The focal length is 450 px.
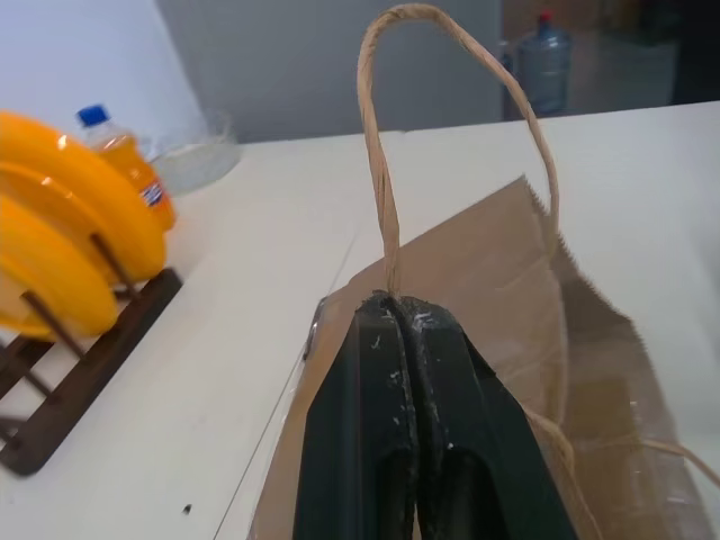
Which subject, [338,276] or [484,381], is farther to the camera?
[338,276]

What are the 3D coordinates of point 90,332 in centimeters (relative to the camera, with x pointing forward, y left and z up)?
(36.1, 22.0, -4.8)

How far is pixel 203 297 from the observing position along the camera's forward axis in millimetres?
422

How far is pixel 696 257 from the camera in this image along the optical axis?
1.083ft

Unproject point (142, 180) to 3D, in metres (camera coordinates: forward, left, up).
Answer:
(0.498, 0.245, 0.104)

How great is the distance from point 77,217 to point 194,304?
12.1 cm

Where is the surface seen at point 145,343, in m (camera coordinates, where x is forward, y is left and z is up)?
(0.387, 0.187, -0.062)

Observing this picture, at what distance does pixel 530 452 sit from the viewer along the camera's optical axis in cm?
6.0

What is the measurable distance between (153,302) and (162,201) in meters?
0.167

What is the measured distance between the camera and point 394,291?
0.110 m

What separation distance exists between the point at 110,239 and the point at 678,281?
436mm

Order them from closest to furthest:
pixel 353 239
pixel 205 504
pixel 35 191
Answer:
pixel 205 504 → pixel 35 191 → pixel 353 239

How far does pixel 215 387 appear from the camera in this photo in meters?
0.332

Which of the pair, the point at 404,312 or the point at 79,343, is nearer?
the point at 404,312

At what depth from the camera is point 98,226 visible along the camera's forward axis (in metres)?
0.355

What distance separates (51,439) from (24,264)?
0.128m

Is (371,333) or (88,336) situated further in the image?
(88,336)

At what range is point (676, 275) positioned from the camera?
319mm

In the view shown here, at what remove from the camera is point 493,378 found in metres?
0.069

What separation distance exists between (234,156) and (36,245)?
41.2cm

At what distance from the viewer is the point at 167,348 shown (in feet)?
1.239

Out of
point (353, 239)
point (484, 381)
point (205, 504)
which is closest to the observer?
point (484, 381)

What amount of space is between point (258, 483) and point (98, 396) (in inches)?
6.73
